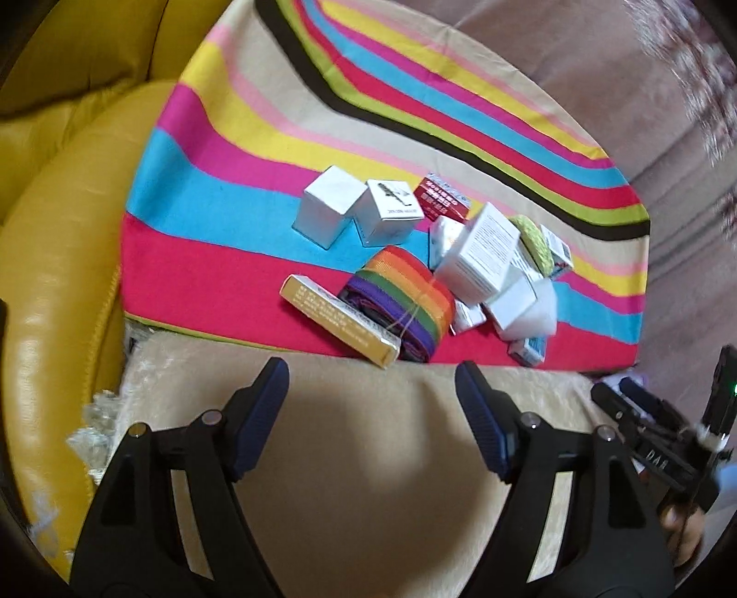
<question>After a vertical flip of this frame, where would the striped cloth at pixel (221, 192) appear: right or left?
a) right b) left</question>
<answer>b</answer>
<question>If the camera swivels sideways, in which direction, right or left, does the striped cloth at pixel (221, 192) get centred before it is lost?
a) right b) left</question>
<answer>b</answer>
